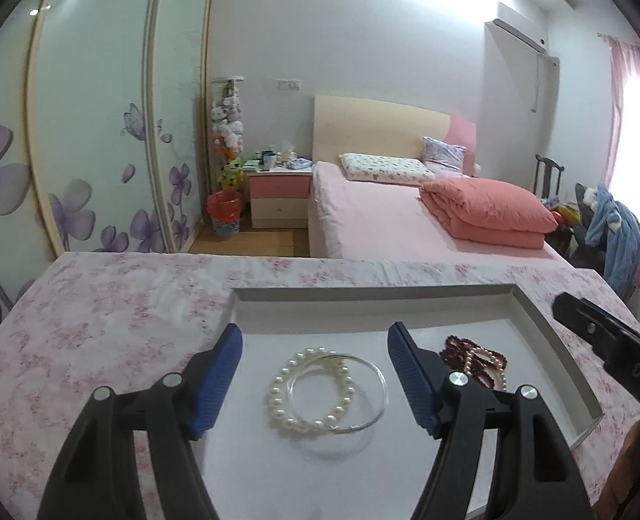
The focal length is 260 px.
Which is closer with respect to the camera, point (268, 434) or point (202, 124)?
point (268, 434)

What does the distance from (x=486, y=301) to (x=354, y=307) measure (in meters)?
0.163

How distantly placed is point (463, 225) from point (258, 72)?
71.73 inches

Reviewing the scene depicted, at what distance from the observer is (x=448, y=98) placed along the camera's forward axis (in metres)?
1.795

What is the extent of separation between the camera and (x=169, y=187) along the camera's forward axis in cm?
136.4

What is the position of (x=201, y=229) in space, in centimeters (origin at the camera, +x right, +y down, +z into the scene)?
(-94.2, -24.4, 194.0)

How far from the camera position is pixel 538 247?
43.12 inches

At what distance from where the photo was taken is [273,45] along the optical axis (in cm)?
151.2

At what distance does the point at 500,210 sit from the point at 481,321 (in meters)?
1.050

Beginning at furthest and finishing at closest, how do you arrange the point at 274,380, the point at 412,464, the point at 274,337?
the point at 274,337 → the point at 274,380 → the point at 412,464

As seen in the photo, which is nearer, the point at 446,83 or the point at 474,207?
the point at 474,207

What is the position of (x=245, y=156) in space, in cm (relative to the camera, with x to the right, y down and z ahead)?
(-60.8, -85.5, 198.9)

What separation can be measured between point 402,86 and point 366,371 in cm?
227.1

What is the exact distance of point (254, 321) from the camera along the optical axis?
0.229m

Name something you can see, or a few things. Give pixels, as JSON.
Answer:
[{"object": "white tray", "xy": [543, 321]}]

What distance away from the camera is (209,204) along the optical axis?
175.5 centimetres

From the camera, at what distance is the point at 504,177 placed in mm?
2187

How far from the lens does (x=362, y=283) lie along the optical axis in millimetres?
302
